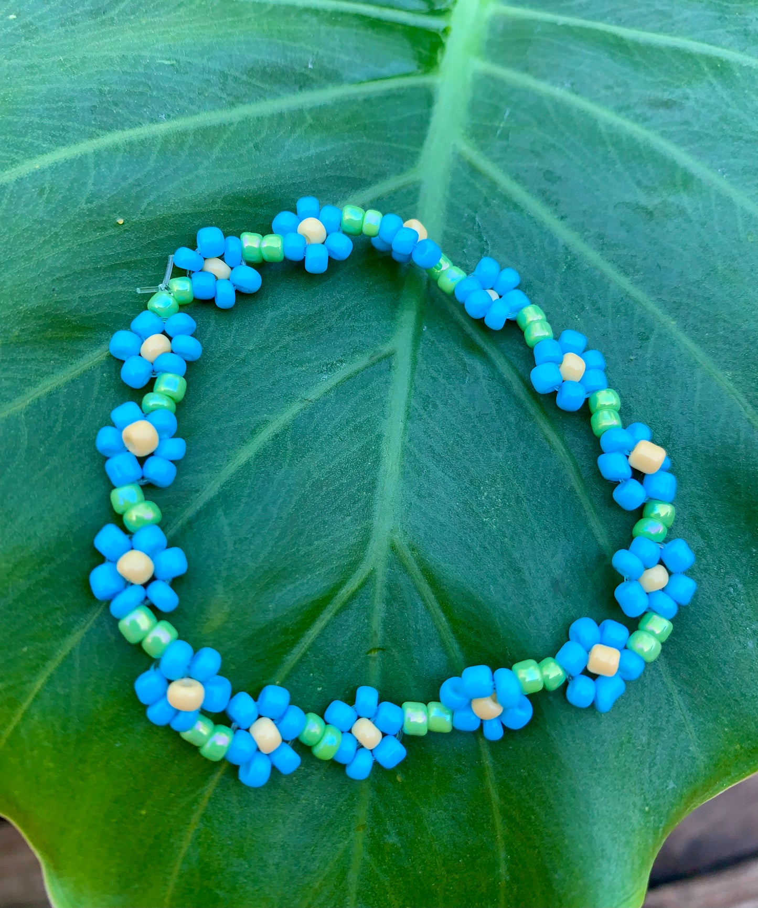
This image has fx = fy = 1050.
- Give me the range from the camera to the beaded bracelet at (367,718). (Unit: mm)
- 116 mm
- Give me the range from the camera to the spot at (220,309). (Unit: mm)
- 121 mm
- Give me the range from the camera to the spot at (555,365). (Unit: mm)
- 121 mm
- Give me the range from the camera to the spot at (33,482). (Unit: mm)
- 112 mm
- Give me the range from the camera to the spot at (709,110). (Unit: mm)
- 122 mm
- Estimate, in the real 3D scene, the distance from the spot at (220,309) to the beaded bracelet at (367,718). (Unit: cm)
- 4.9 cm
